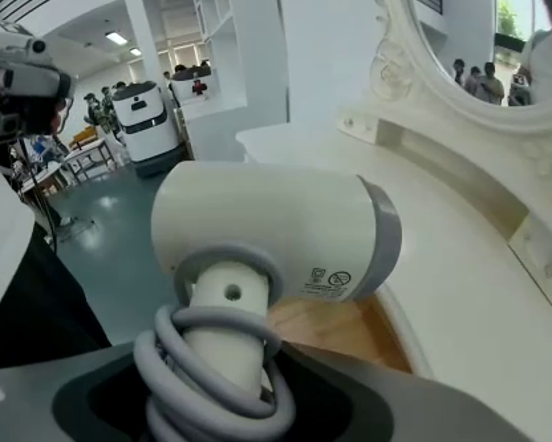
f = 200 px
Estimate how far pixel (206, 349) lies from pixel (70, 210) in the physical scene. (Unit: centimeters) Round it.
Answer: 299 centimeters
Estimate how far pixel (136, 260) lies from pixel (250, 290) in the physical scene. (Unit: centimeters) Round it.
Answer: 146 centimeters
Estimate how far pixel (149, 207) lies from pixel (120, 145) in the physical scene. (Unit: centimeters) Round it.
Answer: 181 centimeters
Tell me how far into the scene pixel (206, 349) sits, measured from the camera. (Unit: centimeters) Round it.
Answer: 6 centimeters
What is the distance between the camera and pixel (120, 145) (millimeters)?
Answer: 2439 millimeters
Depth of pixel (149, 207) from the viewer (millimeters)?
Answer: 1619 millimeters
